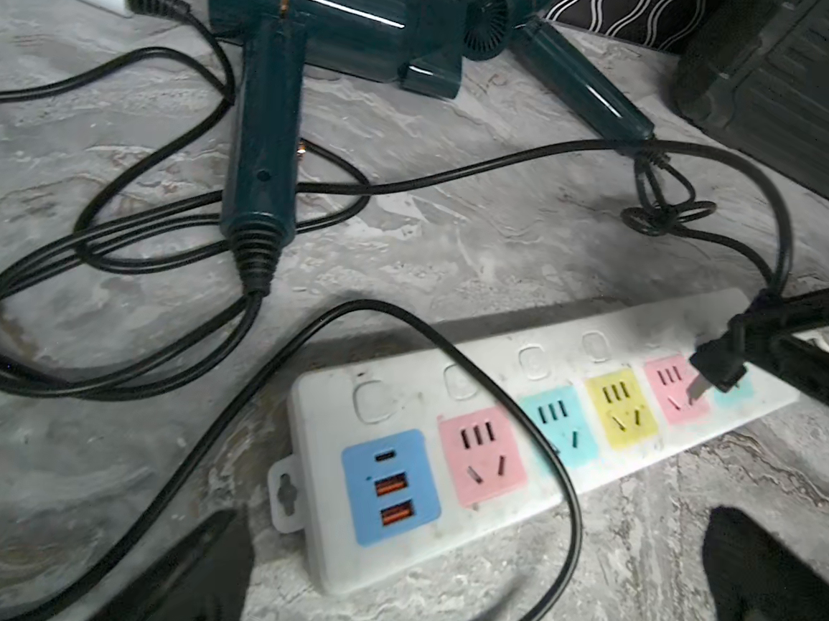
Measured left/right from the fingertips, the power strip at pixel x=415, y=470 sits 0.03 m to the left.
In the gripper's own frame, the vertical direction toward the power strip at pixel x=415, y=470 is down.
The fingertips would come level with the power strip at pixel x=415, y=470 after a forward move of 0.08 m.
